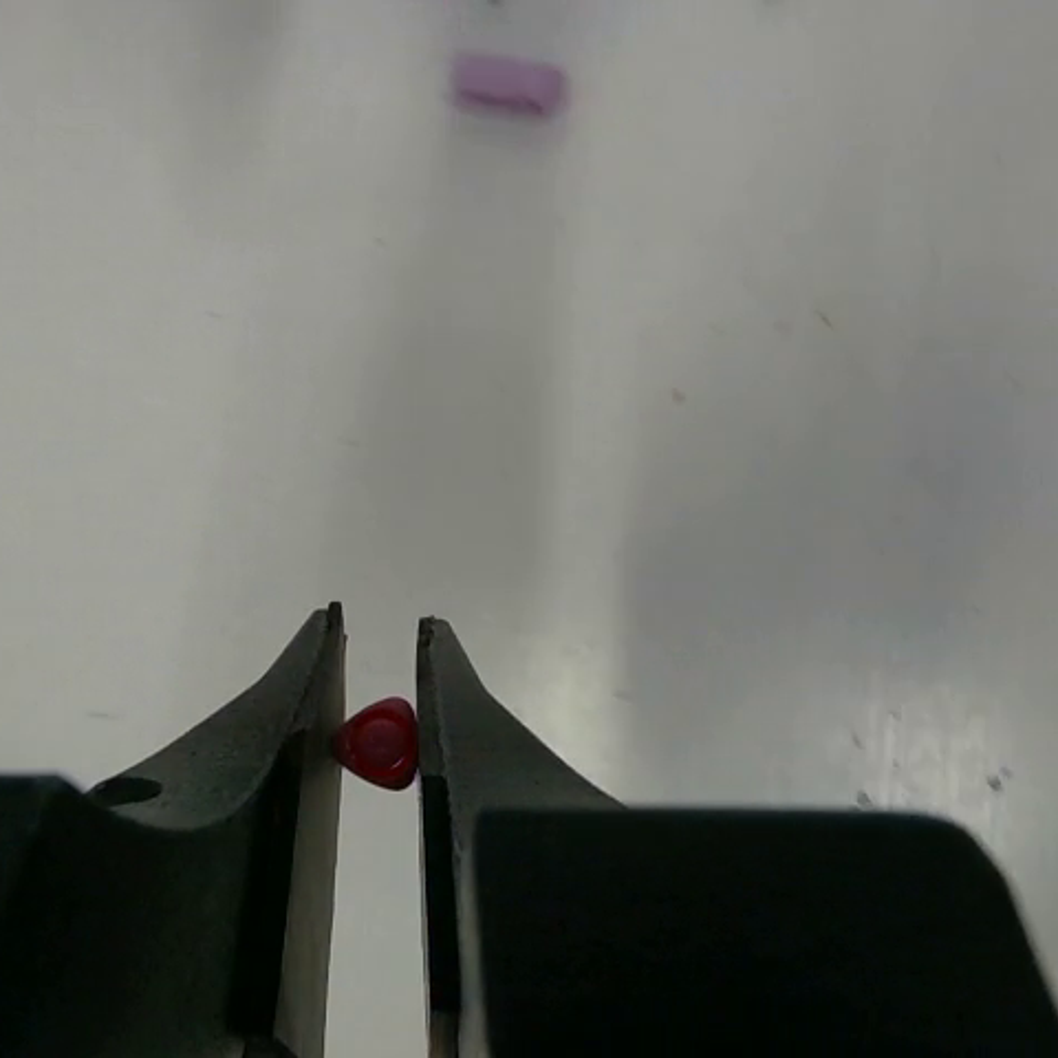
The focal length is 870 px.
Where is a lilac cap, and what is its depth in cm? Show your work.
Location: (521, 87)
Edge pixels: (452, 74), (563, 93)
Apparent span = sqrt((563 - 452)^2 + (93 - 74)^2) = 113 px
Real span: about 4.4 cm
Depth = focal length * real span / apparent span = 870 * 4.4 / 113 = 33.9 cm
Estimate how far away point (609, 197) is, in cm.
31.7
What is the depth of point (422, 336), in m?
0.336
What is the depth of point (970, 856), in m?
0.035
